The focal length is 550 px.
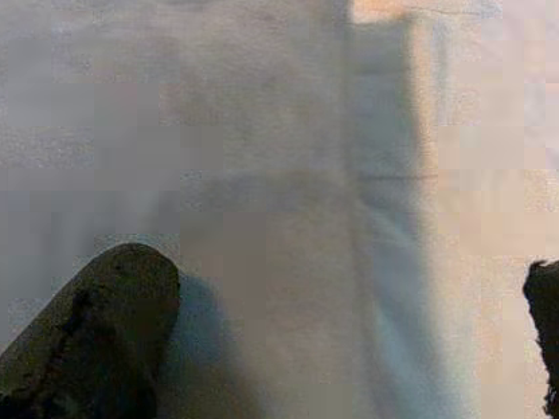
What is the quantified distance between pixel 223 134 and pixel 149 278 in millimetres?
57

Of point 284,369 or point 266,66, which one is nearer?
point 284,369

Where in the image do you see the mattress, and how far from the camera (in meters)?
[524,113], 0.256 meters

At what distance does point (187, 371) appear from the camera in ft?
0.302

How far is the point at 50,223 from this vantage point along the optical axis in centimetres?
11.4

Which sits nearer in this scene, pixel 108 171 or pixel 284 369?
pixel 284 369

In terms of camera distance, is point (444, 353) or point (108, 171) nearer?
point (108, 171)

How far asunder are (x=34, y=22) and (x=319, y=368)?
0.422ft

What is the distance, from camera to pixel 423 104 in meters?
0.286

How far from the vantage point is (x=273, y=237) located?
0.402 feet

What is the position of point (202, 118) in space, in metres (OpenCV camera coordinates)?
(-0.019, -0.023, 0.139)

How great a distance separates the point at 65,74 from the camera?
14.3 cm

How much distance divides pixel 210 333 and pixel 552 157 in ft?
0.645

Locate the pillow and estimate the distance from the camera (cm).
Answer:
(149, 113), 13.7 cm

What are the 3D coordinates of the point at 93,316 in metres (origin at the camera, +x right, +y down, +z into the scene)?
(-0.025, 0.015, 0.075)

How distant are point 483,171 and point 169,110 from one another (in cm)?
16.2

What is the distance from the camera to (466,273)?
220 mm

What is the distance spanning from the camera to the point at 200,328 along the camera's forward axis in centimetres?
9.9

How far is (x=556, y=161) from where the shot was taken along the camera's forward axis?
234 millimetres
